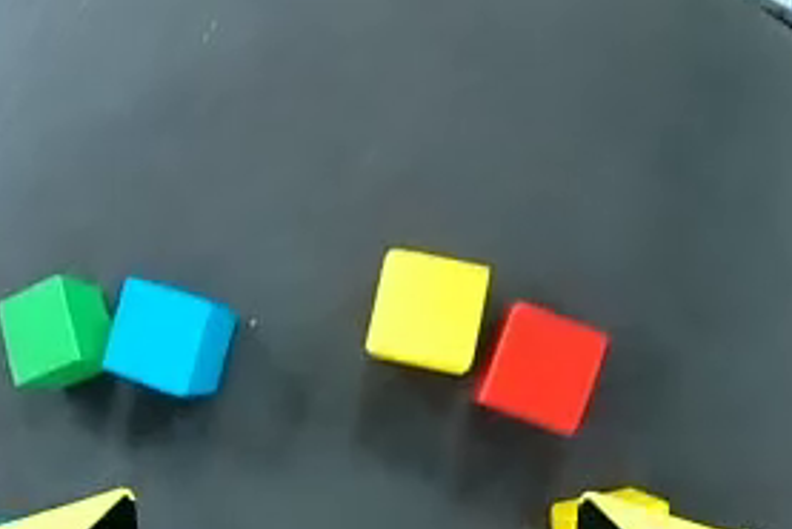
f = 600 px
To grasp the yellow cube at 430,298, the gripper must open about 30 mm.
